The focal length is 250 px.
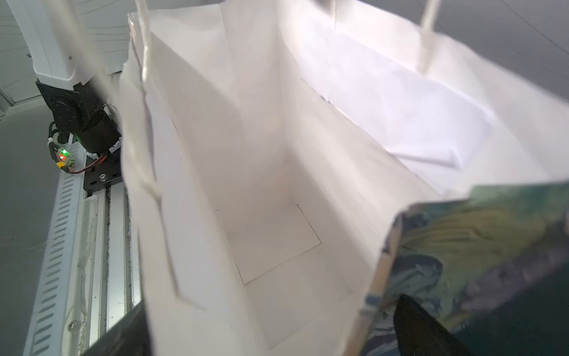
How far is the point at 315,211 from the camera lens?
318 mm

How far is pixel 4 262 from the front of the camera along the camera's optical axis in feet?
1.14

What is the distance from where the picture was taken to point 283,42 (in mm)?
205

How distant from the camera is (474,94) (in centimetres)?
10.1

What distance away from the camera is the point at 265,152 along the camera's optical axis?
28.6cm

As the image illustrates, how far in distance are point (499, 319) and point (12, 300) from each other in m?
0.57

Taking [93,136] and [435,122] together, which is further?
[93,136]

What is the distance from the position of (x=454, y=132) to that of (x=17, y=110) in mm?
874

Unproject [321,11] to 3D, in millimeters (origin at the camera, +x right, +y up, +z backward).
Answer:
(23, 100, -161)

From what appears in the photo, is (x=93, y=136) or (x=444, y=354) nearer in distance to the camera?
(x=444, y=354)

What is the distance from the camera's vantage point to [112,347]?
0.07 metres

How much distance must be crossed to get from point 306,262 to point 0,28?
79.6 centimetres

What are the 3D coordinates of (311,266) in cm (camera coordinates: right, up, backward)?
(3.3, -10.1, -32.1)

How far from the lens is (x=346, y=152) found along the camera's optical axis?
0.20 metres

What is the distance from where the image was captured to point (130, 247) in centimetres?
35.2

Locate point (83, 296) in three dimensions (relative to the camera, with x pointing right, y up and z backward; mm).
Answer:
(-253, -138, -313)

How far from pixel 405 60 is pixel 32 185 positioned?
0.60m

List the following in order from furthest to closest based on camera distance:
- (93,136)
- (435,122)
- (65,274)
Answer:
1. (93,136)
2. (65,274)
3. (435,122)

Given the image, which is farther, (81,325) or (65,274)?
(65,274)

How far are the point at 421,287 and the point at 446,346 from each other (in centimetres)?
2.2

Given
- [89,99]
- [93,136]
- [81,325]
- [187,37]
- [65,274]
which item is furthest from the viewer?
[93,136]

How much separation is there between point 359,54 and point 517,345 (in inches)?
12.47

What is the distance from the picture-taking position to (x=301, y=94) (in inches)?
8.59
